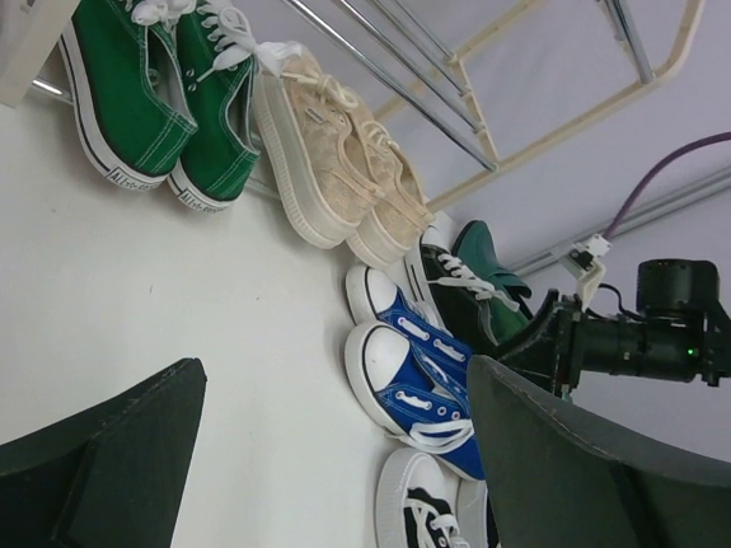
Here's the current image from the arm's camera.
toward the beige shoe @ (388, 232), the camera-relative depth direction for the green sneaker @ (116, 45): farther
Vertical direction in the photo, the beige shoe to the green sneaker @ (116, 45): up.
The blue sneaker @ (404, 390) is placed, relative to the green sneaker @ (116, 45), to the right in this shot.
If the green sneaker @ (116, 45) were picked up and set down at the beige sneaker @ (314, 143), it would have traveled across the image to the right.
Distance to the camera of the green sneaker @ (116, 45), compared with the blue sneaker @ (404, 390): closer.
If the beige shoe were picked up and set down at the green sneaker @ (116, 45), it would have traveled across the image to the left.
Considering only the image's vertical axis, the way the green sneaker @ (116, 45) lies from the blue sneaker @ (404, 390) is up.
